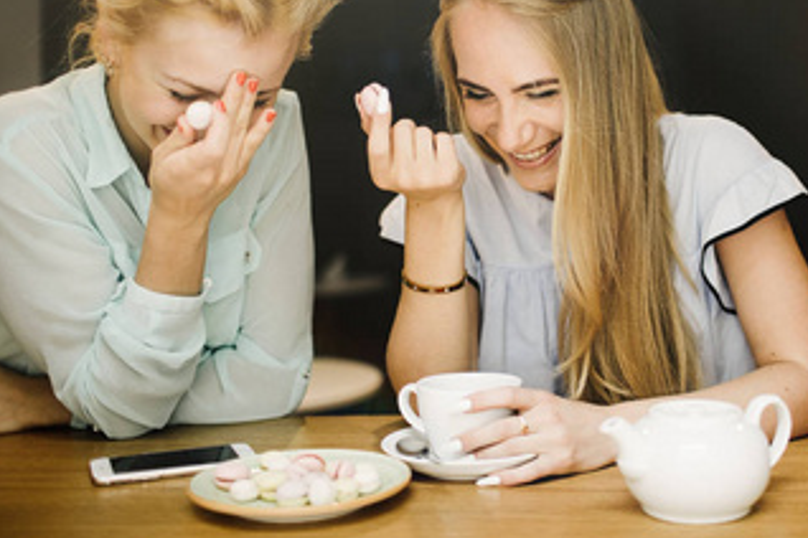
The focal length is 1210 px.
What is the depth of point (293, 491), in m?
1.319
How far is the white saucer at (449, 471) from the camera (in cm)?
145.2
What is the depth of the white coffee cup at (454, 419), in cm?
148.9
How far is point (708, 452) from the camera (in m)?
1.285
